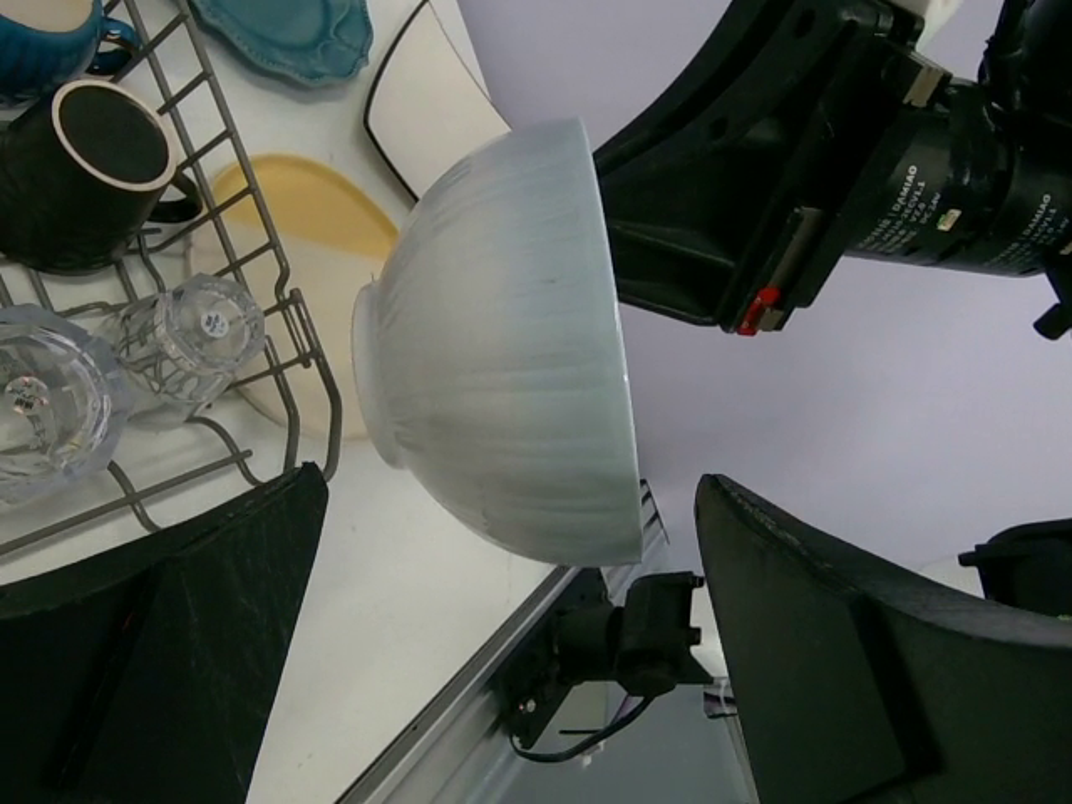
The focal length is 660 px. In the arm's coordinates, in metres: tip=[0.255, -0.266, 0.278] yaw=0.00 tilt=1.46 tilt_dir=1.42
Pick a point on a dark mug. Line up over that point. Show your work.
Dark mug: pixel (91, 158)
Going straight down, the gripper lands at: (507, 484)
Gap right in the picture ≈ -0.065 m
Gap up in the picture ≈ 0.158 m
Picture right, in the arm's axes = (cos(yaw), sin(yaw)) = (cos(0.00), sin(0.00)) = (1.000, 0.000)
Picture up, in the arm's axes = (-sin(yaw), cos(yaw)) = (0.000, 1.000)
Move = gap right × picture right + gap up × picture up = -0.065 × (1.000, 0.000) + 0.158 × (0.000, 1.000) = (-0.065, 0.158) m
Goal = tip + move = (0.255, -0.266) + (-0.065, 0.158) = (0.190, -0.108) m
Distance to move = √((-0.065)² + 0.158²) = 0.171 m
Lined up before moving (within 0.02 m)? 0.171 ≥ 0.02, so no
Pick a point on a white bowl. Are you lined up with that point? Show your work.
White bowl: pixel (489, 355)
Going straight down, the gripper lands at: (507, 484)
Gap right in the picture ≈ -0.023 m
Gap up in the picture ≈ 0.018 m
Picture right, in the arm's axes = (cos(yaw), sin(yaw)) = (cos(0.00), sin(0.00)) = (1.000, 0.000)
Picture up, in the arm's axes = (-sin(yaw), cos(yaw)) = (0.000, 1.000)
Move = gap right × picture right + gap up × picture up = -0.023 × (1.000, 0.000) + 0.018 × (0.000, 1.000) = (-0.023, 0.018) m
Goal = tip + move = (0.255, -0.266) + (-0.023, 0.018) = (0.232, -0.248) m
Distance to move = √((-0.023)² + 0.018²) = 0.029 m
Lined up (within 0.02 m)? 0.029 ≥ 0.02, so no
